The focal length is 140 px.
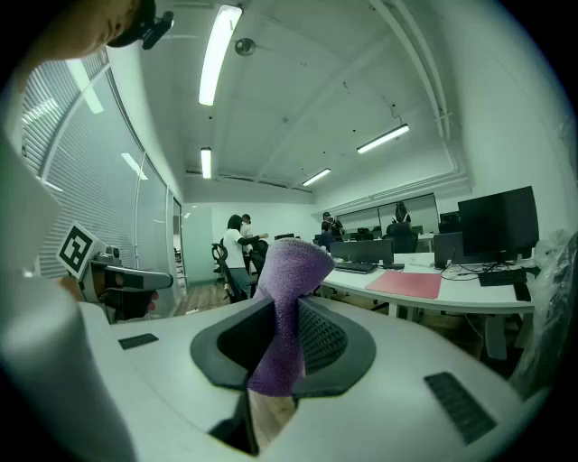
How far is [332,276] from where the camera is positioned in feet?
3.782

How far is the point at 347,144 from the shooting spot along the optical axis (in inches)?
125.64

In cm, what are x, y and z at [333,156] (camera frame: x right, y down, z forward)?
(141.5, -219.9, 377.2)

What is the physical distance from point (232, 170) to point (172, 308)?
4127 mm

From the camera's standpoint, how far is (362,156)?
359.3cm

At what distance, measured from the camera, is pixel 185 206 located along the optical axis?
3.484 m

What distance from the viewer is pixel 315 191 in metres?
6.025

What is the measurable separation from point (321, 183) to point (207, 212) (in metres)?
4.549

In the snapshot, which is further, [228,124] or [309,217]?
[309,217]

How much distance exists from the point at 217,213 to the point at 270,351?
14.939ft

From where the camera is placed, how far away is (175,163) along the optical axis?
246.3 cm

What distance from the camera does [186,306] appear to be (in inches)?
80.80

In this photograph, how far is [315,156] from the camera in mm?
3782

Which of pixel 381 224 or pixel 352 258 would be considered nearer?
pixel 352 258

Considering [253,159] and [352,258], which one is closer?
[352,258]

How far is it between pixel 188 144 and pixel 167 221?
208.0 centimetres

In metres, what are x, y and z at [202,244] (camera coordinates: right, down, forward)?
(-2.450, 0.478, 3.590)

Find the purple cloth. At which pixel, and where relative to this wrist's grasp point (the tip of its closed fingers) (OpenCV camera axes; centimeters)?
(293, 270), offset (1.2, -2.0, -0.3)
